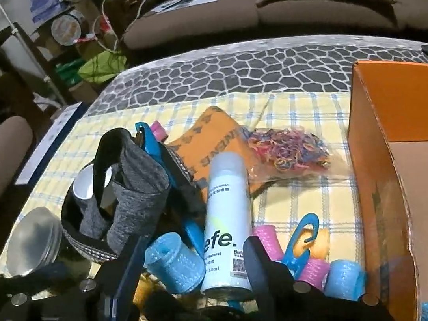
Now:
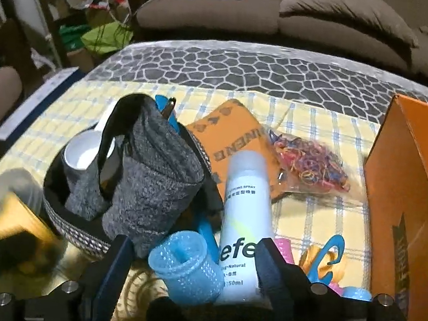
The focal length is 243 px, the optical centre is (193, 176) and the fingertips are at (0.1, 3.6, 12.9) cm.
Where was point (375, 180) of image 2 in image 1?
[356, 152]
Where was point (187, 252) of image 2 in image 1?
[169, 249]
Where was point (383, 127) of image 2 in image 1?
[352, 98]
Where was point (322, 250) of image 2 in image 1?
[297, 230]
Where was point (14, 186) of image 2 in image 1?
[38, 222]
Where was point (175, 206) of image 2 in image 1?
[148, 213]
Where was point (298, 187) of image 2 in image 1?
[274, 175]
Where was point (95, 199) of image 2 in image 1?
[98, 220]
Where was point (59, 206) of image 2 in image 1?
[75, 231]
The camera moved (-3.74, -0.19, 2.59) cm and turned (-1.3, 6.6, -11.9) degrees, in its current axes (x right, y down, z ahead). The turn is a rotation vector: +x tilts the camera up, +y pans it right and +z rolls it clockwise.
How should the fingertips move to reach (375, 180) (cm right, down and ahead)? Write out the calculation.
Same point in image 1: (356, 152)
Lens distortion: too large to triangulate
Depth ~ 17.6 cm
Right of the camera ~ 16.6 cm
Down from the camera ~ 0.4 cm
From the fingertips = (right, down, depth) - fingertips = (16.6, 0.4, 17.6) - (0.1, 3.6, 12.9) = (16.5, -3.2, 4.7) cm
If I closed now, would that point be between the fingertips? no
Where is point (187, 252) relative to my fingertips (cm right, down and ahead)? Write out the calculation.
Same point in image 1: (169, 249)
Lens distortion: small
With the camera's turn undone = (169, 249) rotated by (1.3, -6.6, 11.9) degrees = (126, 235)
Shift in x = 126 - 187 = -61 px
Pixels from centre = 126 - 193 = -67 px
Depth = (focal length * move right - pixels from centre * move ahead) / shift = (243 * (-3.74) - (-67) * 2.59) / (-61) = (-908.82 - (-173.53)) / (-61) = -735.29 / (-61) = 12.1 cm
Right of the camera = (x - centre x) * depth / focal length = (187 - 193) * 12.1 / 243 = -0.3 cm
Down from the camera = (y - centre y) * depth / focal length = (252 - 176) * 12.1 / 243 = 3.8 cm
From the fingertips = (right, down, depth) - fingertips = (-0.3, 3.8, 12.1) - (0.1, 3.6, 12.9) = (-0.4, 0.2, -0.8) cm
If I closed now, would that point be between the fingertips? yes
